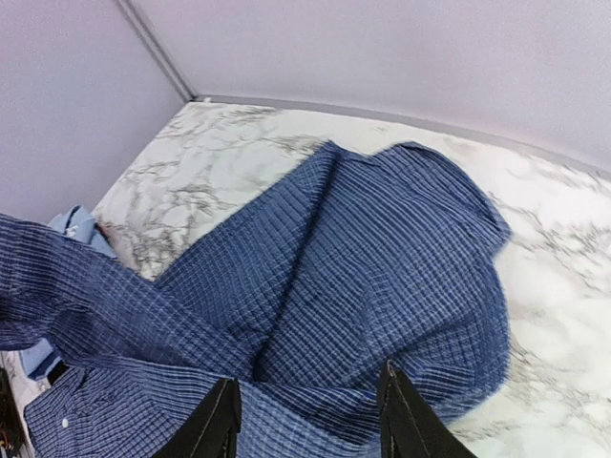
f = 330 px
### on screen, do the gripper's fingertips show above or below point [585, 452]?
above

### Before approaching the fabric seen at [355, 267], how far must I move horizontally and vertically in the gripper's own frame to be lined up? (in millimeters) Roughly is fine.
right by 52 millimeters, down by 73 millimeters

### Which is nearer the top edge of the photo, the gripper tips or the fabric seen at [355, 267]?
the fabric seen at [355, 267]

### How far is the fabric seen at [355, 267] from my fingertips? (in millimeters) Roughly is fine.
205 millimeters

